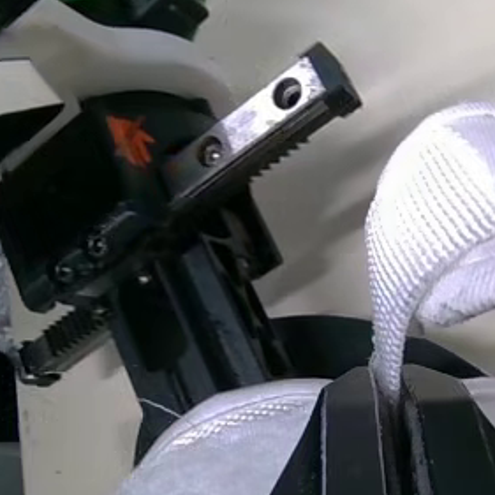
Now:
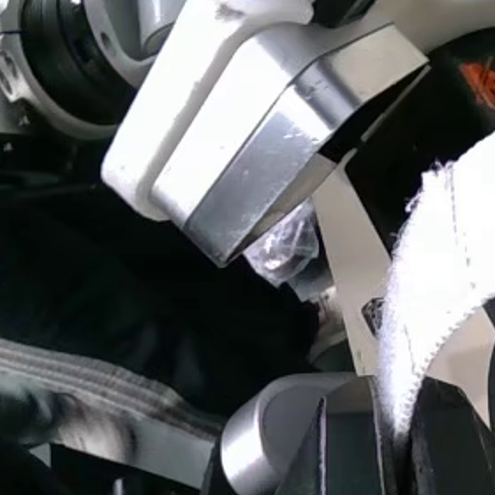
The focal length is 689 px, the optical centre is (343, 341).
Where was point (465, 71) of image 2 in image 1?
[112, 123]
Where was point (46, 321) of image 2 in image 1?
out of view
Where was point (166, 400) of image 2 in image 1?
out of view
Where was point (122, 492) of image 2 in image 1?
out of view
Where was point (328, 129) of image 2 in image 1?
out of view
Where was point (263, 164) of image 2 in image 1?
out of view
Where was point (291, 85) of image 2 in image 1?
out of view
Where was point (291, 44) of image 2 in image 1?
out of view
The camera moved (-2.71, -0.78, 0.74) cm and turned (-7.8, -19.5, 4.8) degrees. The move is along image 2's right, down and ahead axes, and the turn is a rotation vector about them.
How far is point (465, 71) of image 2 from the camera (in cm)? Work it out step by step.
Match in image 1: (112, 123)
Lens distortion: small
Corrected for the turn = (112, 123) rotated by (7.8, 19.5, -4.8) degrees = (328, 41)
Shift in x = 328 - 465 = -137 px
Pixels from centre = 328 - 343 = -15 px
Depth = (focal length · move right - pixels from centre · move ahead) / shift = (689 · (-2.71) - (-15) · 0.74) / (-137) = (-1867.19 - (-11.1)) / (-137) = -1856.09 / (-137) = 13.5 cm
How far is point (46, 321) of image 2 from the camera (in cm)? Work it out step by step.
Match in image 1: out of view, so can't triangulate
Estimated depth ≈ 67.7 cm
